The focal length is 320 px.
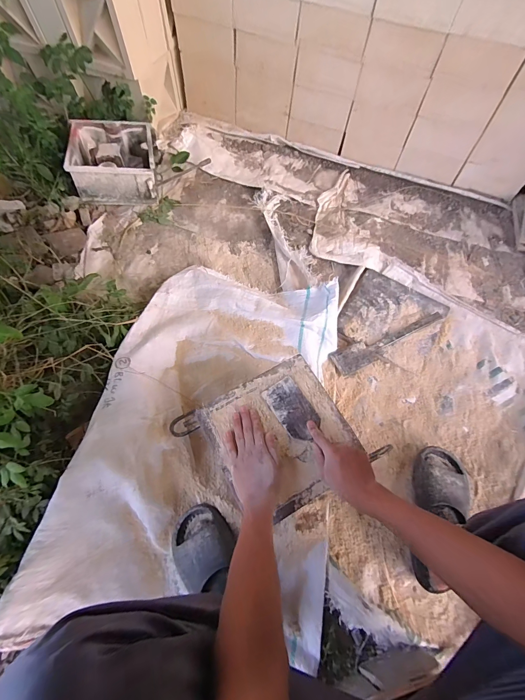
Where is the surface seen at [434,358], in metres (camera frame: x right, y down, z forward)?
(0.438, 0.021, 0.816)

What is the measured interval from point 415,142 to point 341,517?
43.87 inches

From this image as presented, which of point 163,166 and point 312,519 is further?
point 163,166

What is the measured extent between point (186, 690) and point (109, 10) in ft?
4.284

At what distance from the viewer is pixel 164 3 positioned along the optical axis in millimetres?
937

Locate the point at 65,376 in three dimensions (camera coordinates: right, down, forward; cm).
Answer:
(-39.9, 5.3, 65.0)

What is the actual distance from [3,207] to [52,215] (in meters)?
0.108

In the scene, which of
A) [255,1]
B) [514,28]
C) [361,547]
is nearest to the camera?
[361,547]

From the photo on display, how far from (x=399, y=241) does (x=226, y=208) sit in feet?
1.830

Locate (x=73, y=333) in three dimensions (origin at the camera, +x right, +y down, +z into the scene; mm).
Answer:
(-422, -36, 715)

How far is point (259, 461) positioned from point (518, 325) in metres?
0.825

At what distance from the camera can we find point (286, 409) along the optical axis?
62.0 centimetres

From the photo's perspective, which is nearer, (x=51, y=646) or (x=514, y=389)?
(x=51, y=646)

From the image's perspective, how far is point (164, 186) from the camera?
3.413 feet

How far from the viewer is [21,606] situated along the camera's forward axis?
496mm

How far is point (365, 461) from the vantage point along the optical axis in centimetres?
53.1

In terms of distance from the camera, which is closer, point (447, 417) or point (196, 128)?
point (447, 417)

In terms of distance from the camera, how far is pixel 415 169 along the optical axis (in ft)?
3.556

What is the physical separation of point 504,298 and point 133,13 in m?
1.287

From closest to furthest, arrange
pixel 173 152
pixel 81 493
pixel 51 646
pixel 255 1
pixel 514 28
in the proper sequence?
pixel 51 646, pixel 81 493, pixel 514 28, pixel 255 1, pixel 173 152

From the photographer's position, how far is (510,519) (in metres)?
0.451

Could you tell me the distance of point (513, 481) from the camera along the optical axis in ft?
2.212

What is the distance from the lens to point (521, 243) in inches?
39.14
